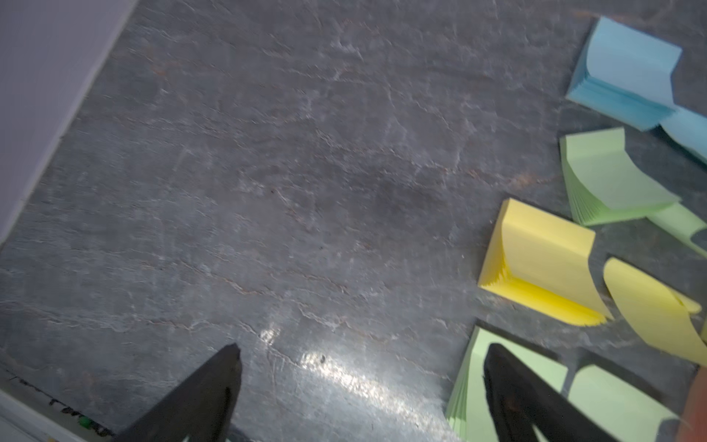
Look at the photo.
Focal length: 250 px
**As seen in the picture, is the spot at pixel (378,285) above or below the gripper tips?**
In the picture, the spot at pixel (378,285) is above the gripper tips.

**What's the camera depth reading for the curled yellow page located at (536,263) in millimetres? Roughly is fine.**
It's about 194 mm away.

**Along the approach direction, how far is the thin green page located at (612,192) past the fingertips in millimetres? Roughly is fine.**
Around 125 mm to go.

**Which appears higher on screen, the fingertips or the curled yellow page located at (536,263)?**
The curled yellow page located at (536,263) is higher in the frame.

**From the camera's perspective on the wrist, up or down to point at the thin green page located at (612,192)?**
Up from the camera's view.

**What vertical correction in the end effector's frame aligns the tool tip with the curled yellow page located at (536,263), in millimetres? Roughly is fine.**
The gripper should go 29 mm down.

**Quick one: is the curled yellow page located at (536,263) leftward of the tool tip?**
no

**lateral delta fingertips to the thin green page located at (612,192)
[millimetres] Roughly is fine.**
Something like 207 mm to the right.

